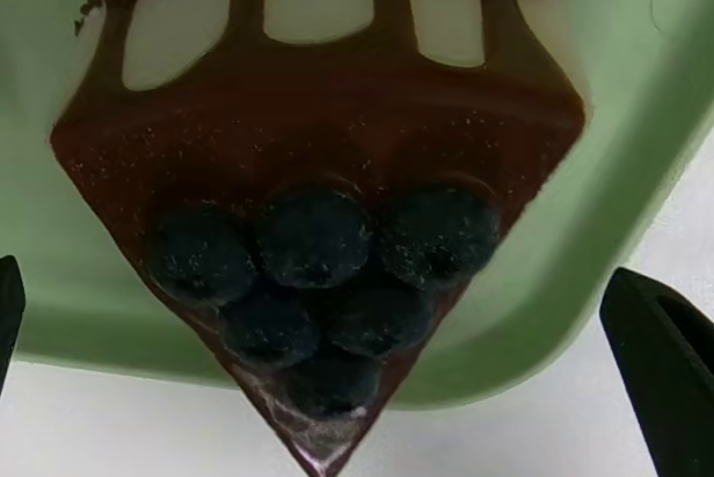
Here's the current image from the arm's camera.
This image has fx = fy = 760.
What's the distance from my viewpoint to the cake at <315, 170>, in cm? 9.7 centimetres
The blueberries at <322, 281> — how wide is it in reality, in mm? 15 millimetres
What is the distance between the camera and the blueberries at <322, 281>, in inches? 4.0 inches
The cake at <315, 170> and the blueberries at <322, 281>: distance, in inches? 0.6 inches
